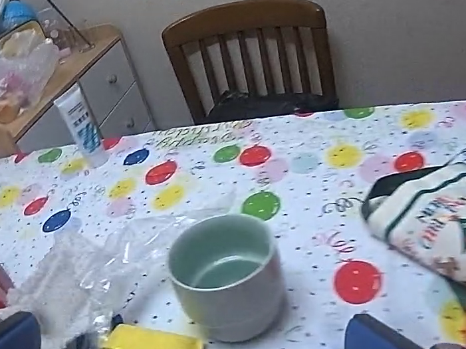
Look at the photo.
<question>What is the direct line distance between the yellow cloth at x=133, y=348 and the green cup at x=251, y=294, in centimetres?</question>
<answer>Taking depth into account, the yellow cloth at x=133, y=348 and the green cup at x=251, y=294 are 11.5 cm apart.</answer>
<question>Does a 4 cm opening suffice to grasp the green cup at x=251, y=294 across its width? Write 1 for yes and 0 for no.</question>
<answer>0</answer>
